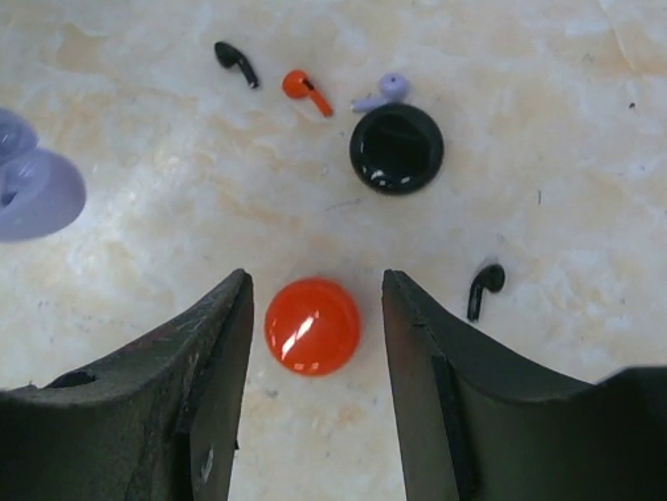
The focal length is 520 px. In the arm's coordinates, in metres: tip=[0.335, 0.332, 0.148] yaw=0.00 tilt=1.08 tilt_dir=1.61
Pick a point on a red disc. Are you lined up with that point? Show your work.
Red disc: pixel (311, 326)
Where the gripper would land if lowered vertically: (339, 296)
Gap right in the picture ~ -0.014 m
Gap up in the picture ~ -0.015 m
Picture right, in the arm's axes = (cos(yaw), sin(yaw)) = (cos(0.00), sin(0.00)) = (1.000, 0.000)
Picture up, in the arm's axes = (-sin(yaw), cos(yaw)) = (0.000, 1.000)
Move = gap right * picture right + gap up * picture up = -0.014 * (1.000, 0.000) + (-0.015) * (0.000, 1.000) = (-0.014, -0.015) m
Goal = tip + move = (0.335, 0.332) + (-0.014, -0.015) = (0.321, 0.317) m
Distance to move = sqrt((-0.014)**2 + (-0.015)**2) = 0.021 m
Lined up (within 0.02 m)? 0.021 >= 0.02, so no
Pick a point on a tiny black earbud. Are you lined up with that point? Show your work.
Tiny black earbud: pixel (229, 57)
Where the gripper would land if lowered vertically: (339, 296)
Gap right in the picture ~ -0.062 m
Gap up in the picture ~ 0.133 m
Picture right, in the arm's axes = (cos(yaw), sin(yaw)) = (cos(0.00), sin(0.00)) = (1.000, 0.000)
Picture up, in the arm's axes = (-sin(yaw), cos(yaw)) = (0.000, 1.000)
Move = gap right * picture right + gap up * picture up = -0.062 * (1.000, 0.000) + 0.133 * (0.000, 1.000) = (-0.062, 0.133) m
Goal = tip + move = (0.335, 0.332) + (-0.062, 0.133) = (0.273, 0.465) m
Distance to move = sqrt((-0.062)**2 + 0.133**2) = 0.147 m
Lined up (within 0.02 m)? 0.147 >= 0.02, so no
